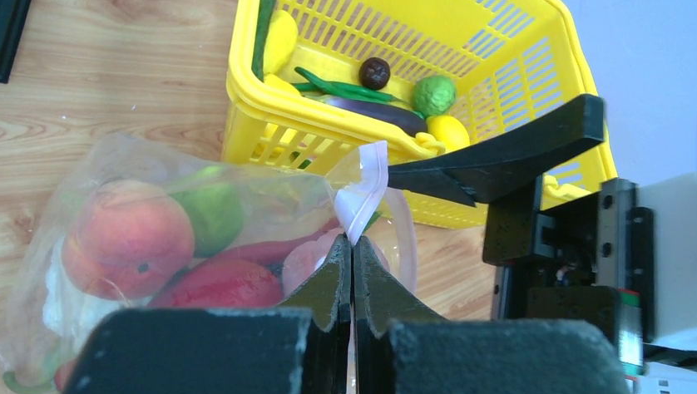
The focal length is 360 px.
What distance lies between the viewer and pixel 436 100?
1.921 feet

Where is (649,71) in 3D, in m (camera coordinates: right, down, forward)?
(0.515, -0.216, 0.600)

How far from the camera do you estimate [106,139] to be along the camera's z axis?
1.259ft

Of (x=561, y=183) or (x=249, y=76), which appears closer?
(x=249, y=76)

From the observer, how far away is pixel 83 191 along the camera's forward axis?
0.346 metres

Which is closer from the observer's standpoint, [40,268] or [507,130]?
[40,268]

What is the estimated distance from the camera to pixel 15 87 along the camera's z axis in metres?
0.360

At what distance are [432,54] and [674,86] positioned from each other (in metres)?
0.405

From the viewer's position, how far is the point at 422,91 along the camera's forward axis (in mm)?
594

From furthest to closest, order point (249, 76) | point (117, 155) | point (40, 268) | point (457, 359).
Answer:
point (117, 155) > point (40, 268) > point (249, 76) > point (457, 359)

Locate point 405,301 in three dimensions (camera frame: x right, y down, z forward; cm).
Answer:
(1.3, 2.4, 8.3)

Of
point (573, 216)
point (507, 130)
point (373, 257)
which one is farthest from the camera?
point (507, 130)

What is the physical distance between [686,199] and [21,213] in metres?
0.466

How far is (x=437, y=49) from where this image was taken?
1.861 feet

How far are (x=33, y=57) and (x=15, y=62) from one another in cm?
1.6

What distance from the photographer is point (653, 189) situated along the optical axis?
133 millimetres

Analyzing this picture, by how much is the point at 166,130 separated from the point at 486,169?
1.224ft

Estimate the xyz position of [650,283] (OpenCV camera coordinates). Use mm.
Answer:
(108, 31, 124)

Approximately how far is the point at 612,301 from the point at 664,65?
0.683 m

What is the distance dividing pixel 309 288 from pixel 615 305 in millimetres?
107

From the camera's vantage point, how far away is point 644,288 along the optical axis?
125mm

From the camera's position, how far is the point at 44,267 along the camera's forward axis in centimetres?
31.0

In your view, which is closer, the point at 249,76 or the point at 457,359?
the point at 457,359
